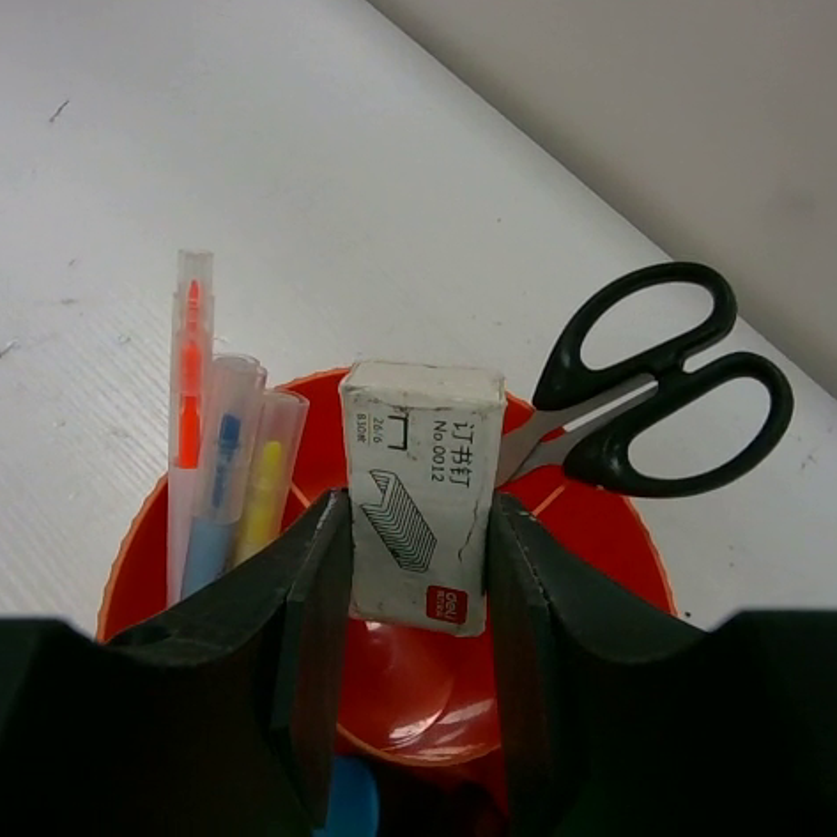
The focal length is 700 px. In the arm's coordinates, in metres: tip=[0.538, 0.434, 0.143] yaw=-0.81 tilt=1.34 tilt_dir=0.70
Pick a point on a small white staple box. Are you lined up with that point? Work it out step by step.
Small white staple box: pixel (420, 422)
Going straight down, the gripper lands at: (416, 507)
Error right in the image ≈ -0.006 m
Error up in the image ≈ 0.004 m
Image right, in the arm's axes = (cos(yaw), sin(yaw)) = (cos(-0.81), sin(-0.81)) = (0.689, -0.724)
Image up, in the arm's axes = (-sin(yaw), cos(yaw)) = (0.724, 0.689)
Move = error right × image right + error up × image up = -0.006 × (0.689, -0.724) + 0.004 × (0.724, 0.689) = (-0.001, 0.007) m
Goal = tip + move = (0.538, 0.434) + (-0.001, 0.007) = (0.537, 0.441) m
Length of the move = √((-0.001)² + 0.007²) = 0.007 m
Lined up (within 0.02 m)? 0.007 < 0.02, so yes
